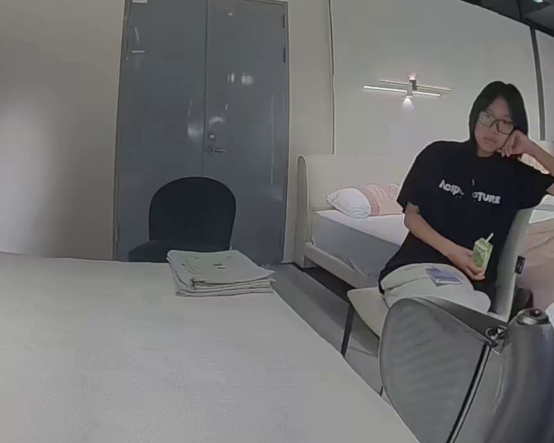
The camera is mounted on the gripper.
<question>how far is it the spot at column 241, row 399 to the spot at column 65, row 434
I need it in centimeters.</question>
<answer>Going straight from the spot at column 241, row 399 to the spot at column 65, row 434 covers 29.6cm.</answer>
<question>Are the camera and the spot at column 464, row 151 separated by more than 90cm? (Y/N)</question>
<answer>Y</answer>
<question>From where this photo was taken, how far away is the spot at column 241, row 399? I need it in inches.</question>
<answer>The spot at column 241, row 399 lies at roughly 24.3in from the camera.</answer>
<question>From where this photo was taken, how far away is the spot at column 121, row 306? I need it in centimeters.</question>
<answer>From the viewpoint of this photo, the spot at column 121, row 306 is 92.2cm away.</answer>
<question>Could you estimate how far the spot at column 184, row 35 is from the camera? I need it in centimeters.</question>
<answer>Measured from the camera, the spot at column 184, row 35 is 267.8cm away.</answer>
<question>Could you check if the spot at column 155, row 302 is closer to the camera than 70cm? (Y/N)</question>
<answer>N</answer>
